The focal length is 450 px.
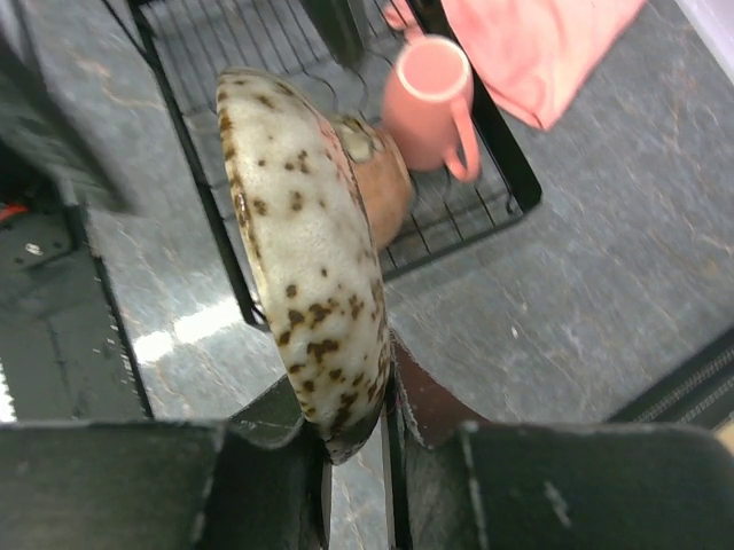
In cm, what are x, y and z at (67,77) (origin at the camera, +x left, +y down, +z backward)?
(34.0, -22.7, -50.6)

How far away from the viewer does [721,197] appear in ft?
1.526

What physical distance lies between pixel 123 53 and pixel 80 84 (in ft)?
0.195

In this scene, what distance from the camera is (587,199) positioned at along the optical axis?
46.7 centimetres

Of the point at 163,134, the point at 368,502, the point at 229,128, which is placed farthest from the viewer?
the point at 163,134

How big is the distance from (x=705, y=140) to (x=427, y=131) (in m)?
0.331

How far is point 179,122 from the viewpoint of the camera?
16.92 inches

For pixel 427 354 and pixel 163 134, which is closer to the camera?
pixel 427 354

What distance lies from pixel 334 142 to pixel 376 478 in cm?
39.4

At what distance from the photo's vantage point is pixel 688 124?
1.585 ft

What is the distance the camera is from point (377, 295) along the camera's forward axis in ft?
0.270

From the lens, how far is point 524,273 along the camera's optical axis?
0.451 m

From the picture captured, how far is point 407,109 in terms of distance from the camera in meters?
0.366

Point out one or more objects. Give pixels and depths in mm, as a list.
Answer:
- pink folded cloth (539, 40): 477 mm
- bowl (304, 241): 66 mm
- pink mug (430, 101): 352 mm

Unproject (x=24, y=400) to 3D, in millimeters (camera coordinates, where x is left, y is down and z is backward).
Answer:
(329, 120, -428)

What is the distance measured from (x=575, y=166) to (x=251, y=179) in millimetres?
486

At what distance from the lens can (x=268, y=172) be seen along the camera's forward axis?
0.213 ft

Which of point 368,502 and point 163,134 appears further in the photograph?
point 163,134
